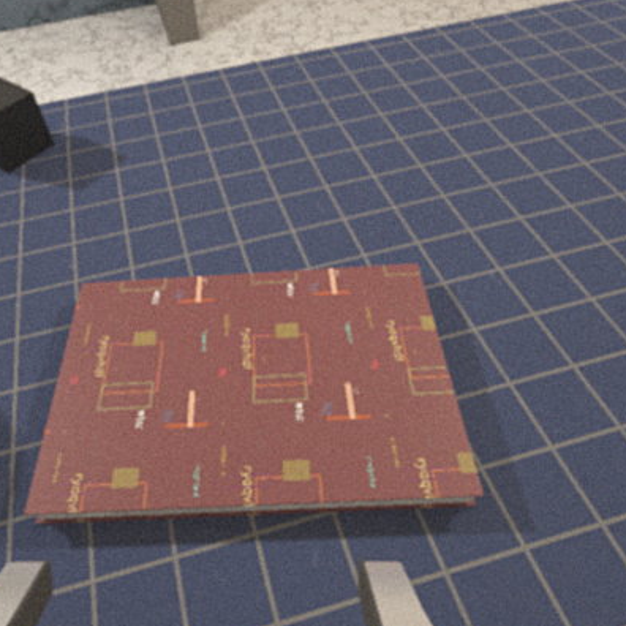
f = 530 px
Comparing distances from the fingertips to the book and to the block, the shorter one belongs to the book.
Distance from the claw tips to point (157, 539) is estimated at 12.4cm.
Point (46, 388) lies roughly 18.4cm from the fingertips.
